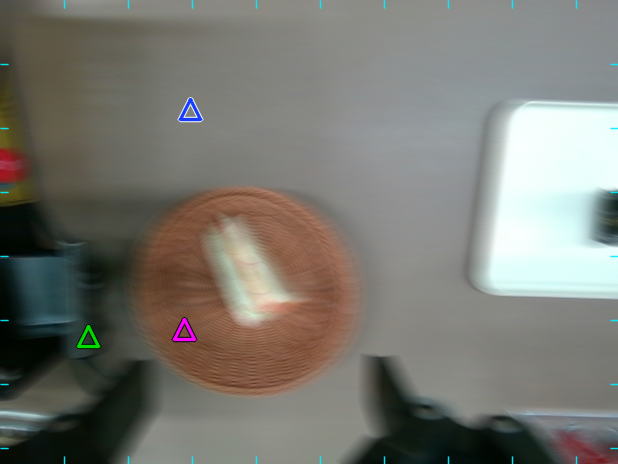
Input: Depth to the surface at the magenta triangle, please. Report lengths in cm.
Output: Depth: 54.3 centimetres.
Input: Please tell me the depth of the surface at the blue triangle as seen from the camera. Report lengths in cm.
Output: 49.0 centimetres or so.
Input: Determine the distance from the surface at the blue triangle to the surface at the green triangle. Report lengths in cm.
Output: Looks like 36.4 centimetres.
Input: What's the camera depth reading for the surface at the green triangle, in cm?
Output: Somewhere near 55.1 centimetres.
